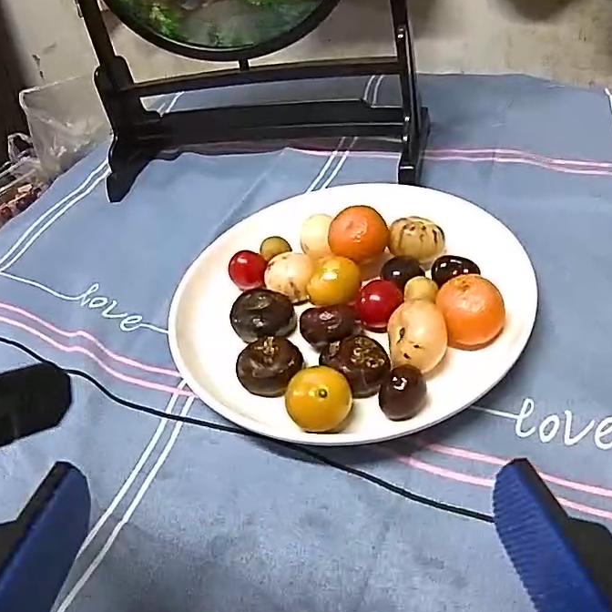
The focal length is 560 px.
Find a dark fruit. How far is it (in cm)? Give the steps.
Position in the image: (269, 364)
Endpoints: (247, 391), (287, 339)
Apparent span = sqrt((287 - 247)^2 + (391 - 339)^2) = 66 px
Actual span: about 4.2 cm
Distance from the camera = focal length * actual span / apparent span = 560 * 4.2 / 66 = 35.6 cm
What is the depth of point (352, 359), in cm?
34.1
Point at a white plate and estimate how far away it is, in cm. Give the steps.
Position in the image: (203, 343)
Endpoints: (170, 348), (536, 282)
Apparent span = sqrt((536 - 170)^2 + (348 - 282)^2) = 372 px
Actual span: about 25.2 cm
Distance from the camera = focal length * actual span / apparent span = 560 * 25.2 / 372 = 37.9 cm
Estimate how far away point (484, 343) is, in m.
0.351
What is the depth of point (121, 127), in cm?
62.4
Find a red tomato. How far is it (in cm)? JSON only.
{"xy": [244, 270], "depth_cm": 42.7}
